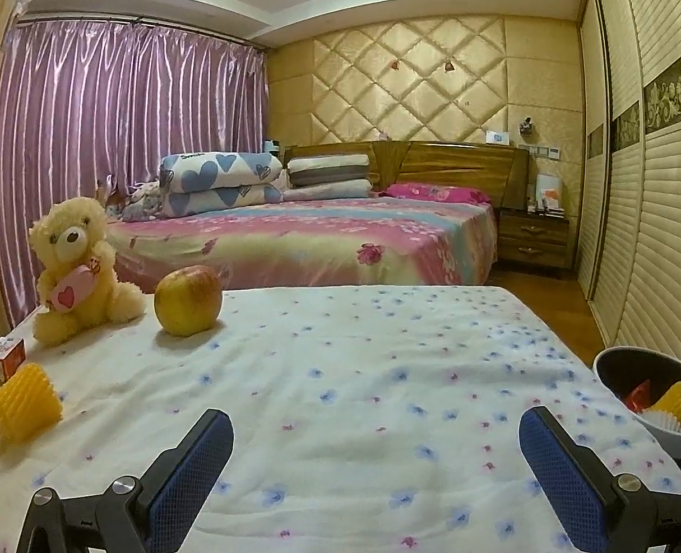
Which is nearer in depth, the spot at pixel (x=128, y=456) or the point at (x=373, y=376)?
The spot at pixel (x=128, y=456).
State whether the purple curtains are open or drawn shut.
Drawn shut.
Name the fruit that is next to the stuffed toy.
An apple is next to the stuffed toy.
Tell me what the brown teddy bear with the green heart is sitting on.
The bear is pale yellow with a pink heart; it sits on a white flowered cloth.
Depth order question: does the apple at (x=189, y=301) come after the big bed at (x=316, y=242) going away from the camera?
No.
